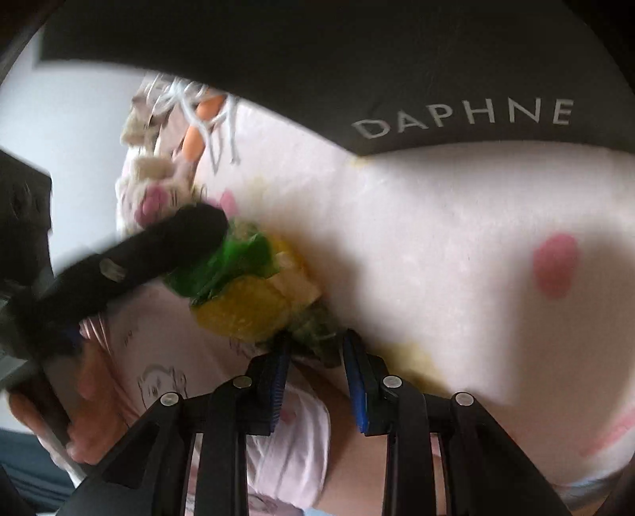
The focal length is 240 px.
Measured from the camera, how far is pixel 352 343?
3.80 inches

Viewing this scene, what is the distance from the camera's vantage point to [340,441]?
0.108m

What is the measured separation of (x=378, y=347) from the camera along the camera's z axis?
93 mm

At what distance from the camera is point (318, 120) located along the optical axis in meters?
0.066

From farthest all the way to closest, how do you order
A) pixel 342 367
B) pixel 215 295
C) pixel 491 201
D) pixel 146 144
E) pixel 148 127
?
pixel 146 144, pixel 148 127, pixel 342 367, pixel 215 295, pixel 491 201

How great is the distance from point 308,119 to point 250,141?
7.6 cm

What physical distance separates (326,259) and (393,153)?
0.051 m

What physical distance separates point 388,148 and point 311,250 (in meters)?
0.055

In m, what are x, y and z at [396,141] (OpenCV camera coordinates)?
(0.028, -0.045, 0.072)

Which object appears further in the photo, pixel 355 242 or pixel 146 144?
pixel 146 144

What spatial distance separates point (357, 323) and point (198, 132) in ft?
0.637

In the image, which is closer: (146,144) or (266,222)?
(266,222)

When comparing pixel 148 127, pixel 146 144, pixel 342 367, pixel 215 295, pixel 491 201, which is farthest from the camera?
pixel 146 144

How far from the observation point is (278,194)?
0.118 metres

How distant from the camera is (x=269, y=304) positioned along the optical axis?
9.4 cm

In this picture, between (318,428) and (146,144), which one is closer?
(318,428)

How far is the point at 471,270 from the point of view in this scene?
0.063 metres

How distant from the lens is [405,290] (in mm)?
80

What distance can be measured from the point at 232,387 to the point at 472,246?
0.288 feet

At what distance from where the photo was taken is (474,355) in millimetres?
64

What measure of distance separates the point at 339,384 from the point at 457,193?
0.102 m

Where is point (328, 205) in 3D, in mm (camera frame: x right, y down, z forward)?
(6, -28, 99)

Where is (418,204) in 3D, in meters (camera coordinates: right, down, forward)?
(0.034, -0.022, 0.073)
